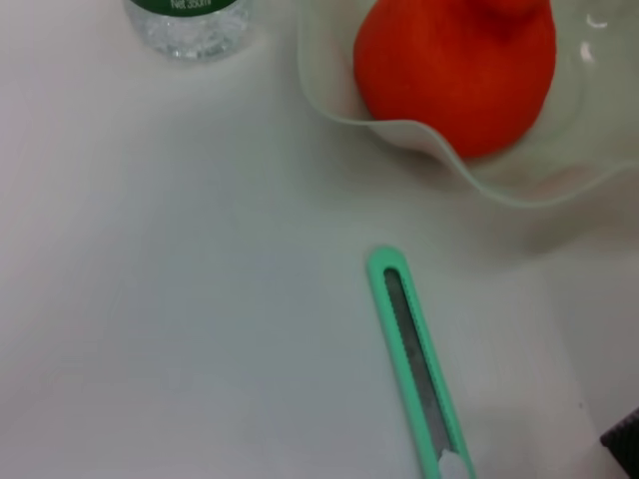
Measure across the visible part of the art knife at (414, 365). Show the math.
True size ~ 1.6 cm
Edge pixels: (394, 372), (437, 359)
Apparent size = sqrt((437 - 394)**2 + (372 - 359)**2) = 45 px
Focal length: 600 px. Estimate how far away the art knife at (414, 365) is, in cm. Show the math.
Depth = focal length * true size / apparent size = 600 * 1.6 / 45 = 21.3 cm
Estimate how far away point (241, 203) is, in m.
0.252
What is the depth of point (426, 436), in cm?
20.4
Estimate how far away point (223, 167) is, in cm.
26.1
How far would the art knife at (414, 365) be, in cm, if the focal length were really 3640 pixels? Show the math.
Depth = focal length * true size / apparent size = 3640 * 1.6 / 45 = 129.4 cm
